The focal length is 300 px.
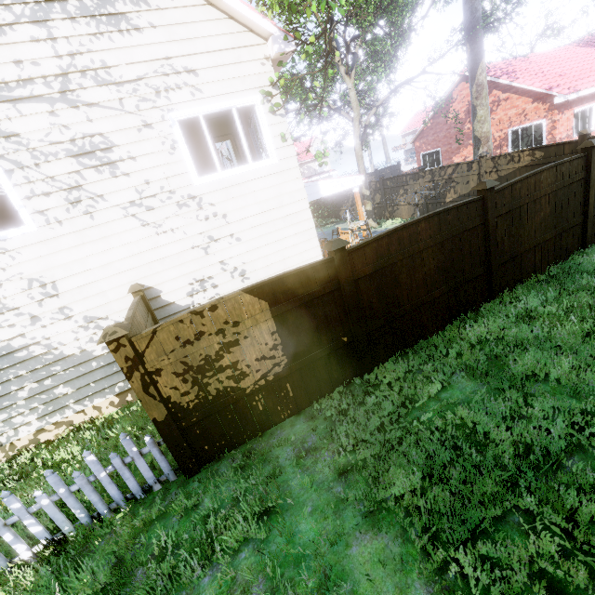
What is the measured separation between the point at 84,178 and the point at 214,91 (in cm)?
313

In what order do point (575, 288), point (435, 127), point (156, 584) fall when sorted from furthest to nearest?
point (435, 127)
point (575, 288)
point (156, 584)

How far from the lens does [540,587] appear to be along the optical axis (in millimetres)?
2441

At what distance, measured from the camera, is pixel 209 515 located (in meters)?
3.83

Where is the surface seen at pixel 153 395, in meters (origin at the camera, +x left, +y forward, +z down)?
(1.92, 3.98, 1.31)

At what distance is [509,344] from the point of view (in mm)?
5098

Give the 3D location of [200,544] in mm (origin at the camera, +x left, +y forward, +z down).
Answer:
(1154, 3535, 2933)

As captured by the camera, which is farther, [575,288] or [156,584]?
[575,288]

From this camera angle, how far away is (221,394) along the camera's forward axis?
4441 mm

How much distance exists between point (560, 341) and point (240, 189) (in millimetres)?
6667

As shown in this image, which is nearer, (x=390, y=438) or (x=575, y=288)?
(x=390, y=438)

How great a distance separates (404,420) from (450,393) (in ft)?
2.83

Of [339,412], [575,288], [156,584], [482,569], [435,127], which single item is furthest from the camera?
[435,127]

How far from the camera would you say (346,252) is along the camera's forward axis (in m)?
4.67

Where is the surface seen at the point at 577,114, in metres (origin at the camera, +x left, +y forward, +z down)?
(-15.55, 16.50, -10.13)

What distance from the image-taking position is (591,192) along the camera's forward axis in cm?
691

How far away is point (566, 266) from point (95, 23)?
10547mm

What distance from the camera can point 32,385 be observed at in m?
6.06

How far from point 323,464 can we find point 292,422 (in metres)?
1.04

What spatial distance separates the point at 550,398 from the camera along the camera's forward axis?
3.99 metres

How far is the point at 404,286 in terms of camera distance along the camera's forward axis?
5.39 m

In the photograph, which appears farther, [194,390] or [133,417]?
[133,417]

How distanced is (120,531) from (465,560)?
406 cm
